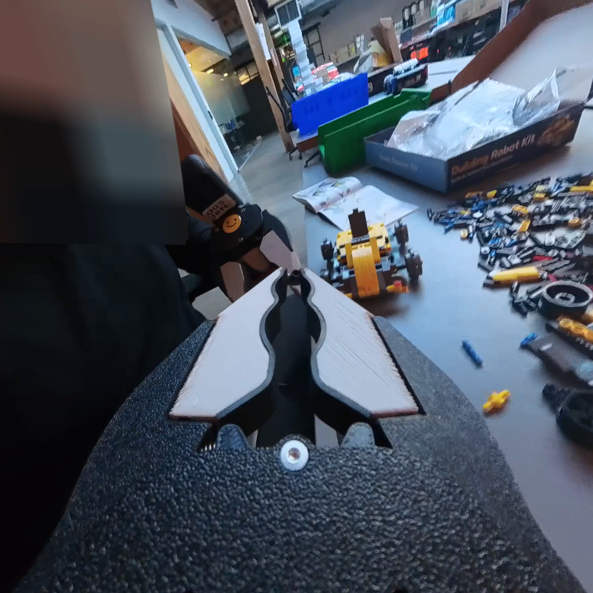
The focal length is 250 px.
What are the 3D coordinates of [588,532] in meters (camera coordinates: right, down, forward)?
(0.160, 0.129, 0.136)

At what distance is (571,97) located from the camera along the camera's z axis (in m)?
0.396

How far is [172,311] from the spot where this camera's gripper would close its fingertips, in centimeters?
22.7

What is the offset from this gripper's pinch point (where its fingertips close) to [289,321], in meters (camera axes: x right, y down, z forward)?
(-0.010, 0.050, 0.198)

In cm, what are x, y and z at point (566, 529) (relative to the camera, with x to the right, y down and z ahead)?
(15.1, 13.0, 13.9)

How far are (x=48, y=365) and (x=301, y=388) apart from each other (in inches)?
8.39

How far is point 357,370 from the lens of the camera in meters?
0.075

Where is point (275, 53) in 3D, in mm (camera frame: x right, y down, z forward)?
(-419, -4818, 4929)

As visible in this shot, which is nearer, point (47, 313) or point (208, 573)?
point (208, 573)

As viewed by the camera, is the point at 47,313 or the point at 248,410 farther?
the point at 47,313

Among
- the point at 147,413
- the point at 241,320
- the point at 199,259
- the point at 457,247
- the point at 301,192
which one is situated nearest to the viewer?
the point at 147,413

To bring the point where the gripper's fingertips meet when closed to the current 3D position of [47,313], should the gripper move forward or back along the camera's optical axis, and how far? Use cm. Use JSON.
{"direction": "forward", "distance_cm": 3.8}

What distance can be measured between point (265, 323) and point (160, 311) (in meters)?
0.251

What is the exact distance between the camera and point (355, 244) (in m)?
0.323

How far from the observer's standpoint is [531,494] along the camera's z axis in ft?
0.504

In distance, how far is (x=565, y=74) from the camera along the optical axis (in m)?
0.384

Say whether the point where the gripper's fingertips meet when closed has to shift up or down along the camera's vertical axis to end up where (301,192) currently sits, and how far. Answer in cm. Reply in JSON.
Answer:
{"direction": "up", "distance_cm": 27.0}

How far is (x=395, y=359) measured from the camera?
0.079 m

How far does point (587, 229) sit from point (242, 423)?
0.411 m

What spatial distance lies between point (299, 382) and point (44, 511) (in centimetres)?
23.1

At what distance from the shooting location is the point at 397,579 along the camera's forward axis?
0.037 m

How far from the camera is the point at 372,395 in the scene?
6.8 centimetres

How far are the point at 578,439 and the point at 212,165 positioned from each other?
1197 millimetres

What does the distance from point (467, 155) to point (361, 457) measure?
49.7 centimetres

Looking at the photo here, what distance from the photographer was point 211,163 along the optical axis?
1.019m

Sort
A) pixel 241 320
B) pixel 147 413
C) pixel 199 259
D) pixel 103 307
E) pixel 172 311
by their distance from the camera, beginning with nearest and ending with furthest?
pixel 147 413 < pixel 241 320 < pixel 103 307 < pixel 172 311 < pixel 199 259

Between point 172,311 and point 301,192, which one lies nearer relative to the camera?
point 172,311
